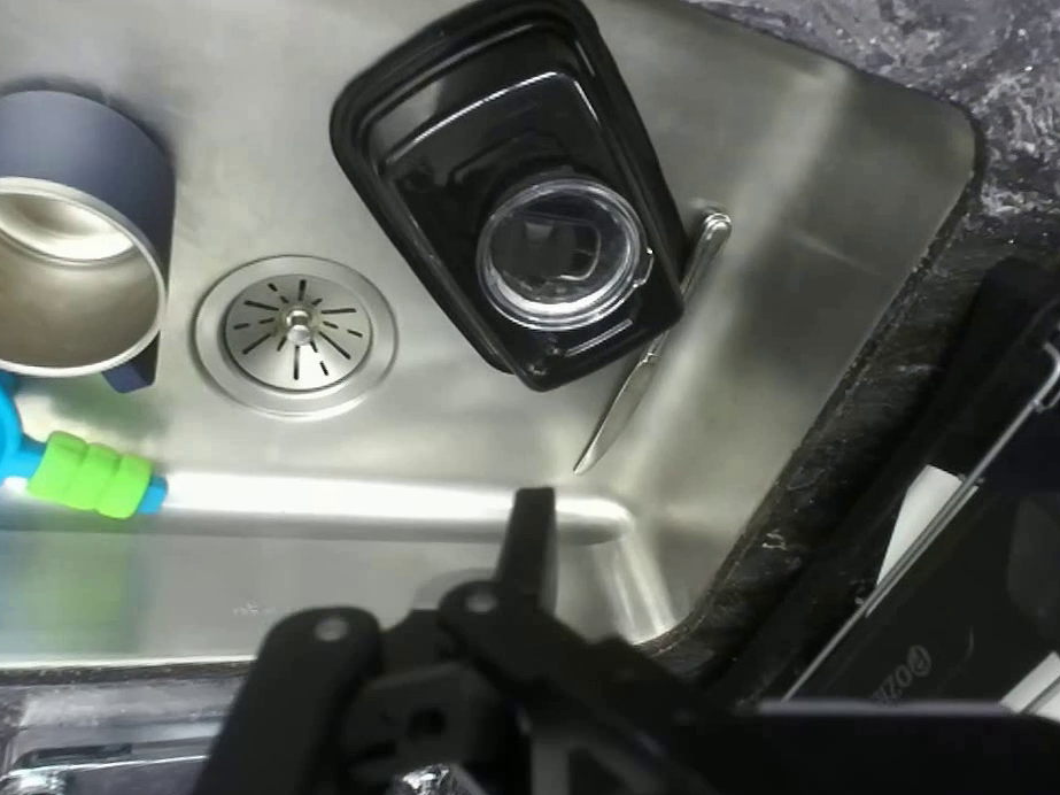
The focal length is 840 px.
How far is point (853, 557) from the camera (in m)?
0.51
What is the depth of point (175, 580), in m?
0.51
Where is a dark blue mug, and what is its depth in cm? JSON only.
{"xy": [49, 231], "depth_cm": 41.1}
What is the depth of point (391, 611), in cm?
56.6
